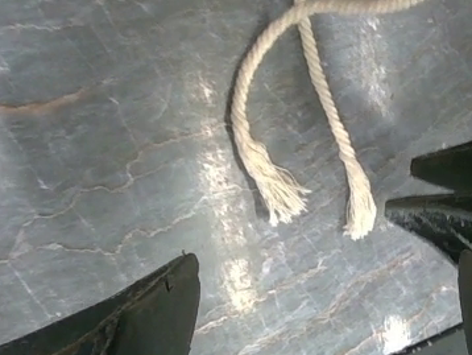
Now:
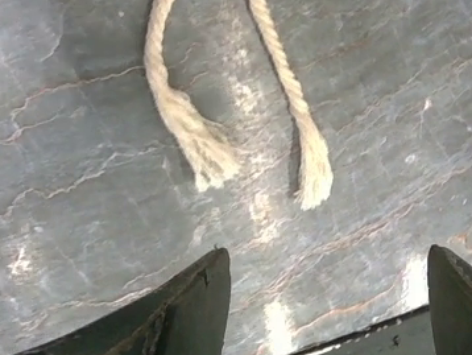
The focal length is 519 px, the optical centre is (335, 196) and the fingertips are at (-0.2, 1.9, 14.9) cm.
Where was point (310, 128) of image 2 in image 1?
[356, 169]
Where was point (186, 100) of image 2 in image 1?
[263, 149]
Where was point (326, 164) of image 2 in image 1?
[370, 200]
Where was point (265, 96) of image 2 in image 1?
[320, 145]
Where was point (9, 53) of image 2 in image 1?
[129, 116]
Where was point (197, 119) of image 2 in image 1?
[270, 165]
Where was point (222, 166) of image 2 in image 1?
[289, 204]
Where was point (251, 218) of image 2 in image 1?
[308, 250]
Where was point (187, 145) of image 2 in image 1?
[264, 187]
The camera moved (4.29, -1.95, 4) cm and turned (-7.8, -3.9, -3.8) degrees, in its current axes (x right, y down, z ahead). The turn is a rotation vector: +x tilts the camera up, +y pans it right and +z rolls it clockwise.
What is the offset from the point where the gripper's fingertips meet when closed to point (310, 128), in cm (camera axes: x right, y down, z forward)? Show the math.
Match in image 1: (356, 169)
Lens distortion: small
Corrected for the turn = (356, 169) rotated by (7.8, 3.9, 3.8) degrees = (396, 100)
Parallax in x = 396 - 310 = 86 px
Pixels from centre = 396 - 335 = 61 px
Depth = (focal length * move right - pixels from centre * move ahead) / parallax = (519 * 4.29 - 61 * 4) / 86 = (2226.51 - 244) / 86 = 1982.51 / 86 = 23.1 cm
Right of the camera = (x - centre x) * depth / focal length = (310 - 335) * 23.1 / 519 = -1.1 cm
Down from the camera = (y - centre y) * depth / focal length = (128 - 196) * 23.1 / 519 = -3.0 cm
From the fingertips = (right, down, depth) - fingertips = (-1.1, -3.0, 23.1) - (-0.2, 1.9, 14.9) = (-0.9, -4.9, 8.2) cm
Is that point where the fingertips would close? no
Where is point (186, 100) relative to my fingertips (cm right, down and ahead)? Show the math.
Match in image 1: (263, 149)
Lens distortion: small
Corrected for the turn = (263, 149) rotated by (7.8, 3.9, 3.8) degrees = (303, 73)
Parallax in x = 303 - 186 = 117 px
Pixels from centre = 303 - 335 = -32 px
Depth = (focal length * move right - pixels from centre * move ahead) / parallax = (519 * 4.29 - (-32) * 4) / 117 = (2226.51 - (-128)) / 117 = 2354.51 / 117 = 20.1 cm
Right of the camera = (x - centre x) * depth / focal length = (186 - 335) * 20.1 / 519 = -5.8 cm
Down from the camera = (y - centre y) * depth / focal length = (100 - 196) * 20.1 / 519 = -3.7 cm
From the fingertips = (right, down, depth) - fingertips = (-5.8, -3.7, 20.1) - (-0.2, 1.9, 14.9) = (-5.6, -5.6, 5.2) cm
Is that point where the fingertips would close? no
